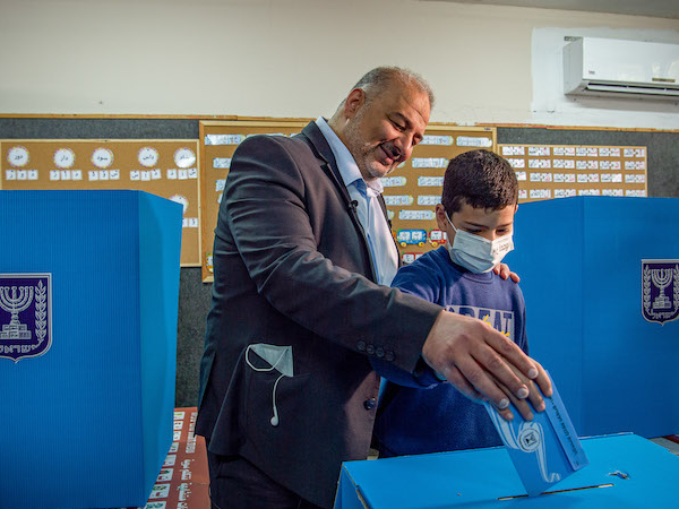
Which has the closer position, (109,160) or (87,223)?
(87,223)

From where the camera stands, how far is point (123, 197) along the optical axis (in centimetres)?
103

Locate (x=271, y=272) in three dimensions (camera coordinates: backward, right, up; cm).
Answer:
(-66, -9, -2)

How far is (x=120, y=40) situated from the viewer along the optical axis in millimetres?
2808

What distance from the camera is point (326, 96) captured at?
302 centimetres

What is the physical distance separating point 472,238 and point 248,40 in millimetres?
2478

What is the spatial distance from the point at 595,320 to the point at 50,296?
127cm

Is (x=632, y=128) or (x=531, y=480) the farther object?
(x=632, y=128)

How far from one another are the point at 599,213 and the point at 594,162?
2.41 m

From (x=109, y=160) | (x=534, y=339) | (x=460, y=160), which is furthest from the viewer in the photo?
(x=109, y=160)

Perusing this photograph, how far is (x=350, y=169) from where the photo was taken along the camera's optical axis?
1.01 metres

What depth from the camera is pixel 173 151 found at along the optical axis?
284 cm

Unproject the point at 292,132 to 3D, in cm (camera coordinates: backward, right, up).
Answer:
(-295, -28, 72)

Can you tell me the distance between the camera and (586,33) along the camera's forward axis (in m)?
3.38

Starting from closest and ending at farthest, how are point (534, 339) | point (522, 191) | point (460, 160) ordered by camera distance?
1. point (460, 160)
2. point (534, 339)
3. point (522, 191)

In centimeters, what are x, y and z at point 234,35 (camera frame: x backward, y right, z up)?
(-291, -61, 128)

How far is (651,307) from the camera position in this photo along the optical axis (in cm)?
134

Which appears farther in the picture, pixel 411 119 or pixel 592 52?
pixel 592 52

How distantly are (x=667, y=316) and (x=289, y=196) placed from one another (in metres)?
1.15

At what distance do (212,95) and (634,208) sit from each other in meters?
2.32

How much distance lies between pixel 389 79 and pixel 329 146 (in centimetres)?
21

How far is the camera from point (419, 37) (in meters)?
3.13

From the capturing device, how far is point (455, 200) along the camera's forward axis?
0.96m
